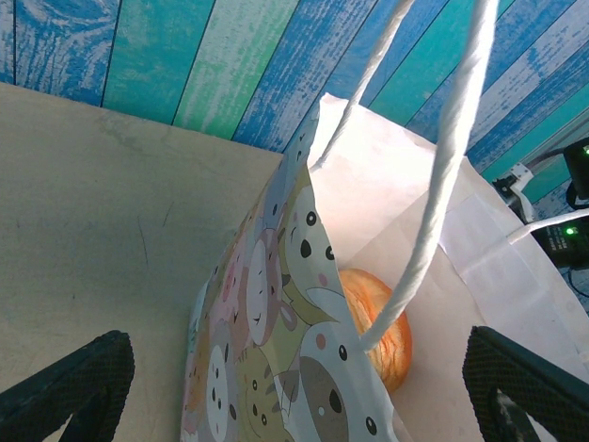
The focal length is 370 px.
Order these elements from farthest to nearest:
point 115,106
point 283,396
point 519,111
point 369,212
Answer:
point 519,111, point 115,106, point 369,212, point 283,396

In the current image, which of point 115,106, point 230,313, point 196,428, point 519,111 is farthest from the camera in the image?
point 519,111

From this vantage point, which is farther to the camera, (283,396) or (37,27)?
(37,27)

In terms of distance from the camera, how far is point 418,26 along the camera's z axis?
516 mm

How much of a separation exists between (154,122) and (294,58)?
21.4cm

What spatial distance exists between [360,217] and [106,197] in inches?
11.31

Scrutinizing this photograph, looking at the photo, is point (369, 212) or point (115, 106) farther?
point (115, 106)

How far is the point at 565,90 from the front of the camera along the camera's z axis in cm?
67.4

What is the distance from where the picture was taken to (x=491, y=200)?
0.231 m

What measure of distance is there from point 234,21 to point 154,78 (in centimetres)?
13.0

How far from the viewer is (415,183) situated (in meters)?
0.252

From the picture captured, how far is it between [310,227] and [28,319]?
288 millimetres

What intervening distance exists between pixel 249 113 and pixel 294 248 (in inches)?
18.12

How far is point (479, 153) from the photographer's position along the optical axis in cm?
77.0

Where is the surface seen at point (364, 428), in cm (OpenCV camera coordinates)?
(2.0, 5.9, 10.3)

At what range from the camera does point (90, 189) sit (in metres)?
0.399

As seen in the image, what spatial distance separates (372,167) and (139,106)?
1.326 feet

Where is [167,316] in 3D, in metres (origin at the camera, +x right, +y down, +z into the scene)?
(-0.124, 0.093, 0.358)

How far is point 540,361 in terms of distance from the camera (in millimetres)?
71

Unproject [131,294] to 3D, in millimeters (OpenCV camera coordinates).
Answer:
(-157, 71, 353)

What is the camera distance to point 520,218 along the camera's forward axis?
0.451 metres

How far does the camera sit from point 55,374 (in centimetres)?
6.9
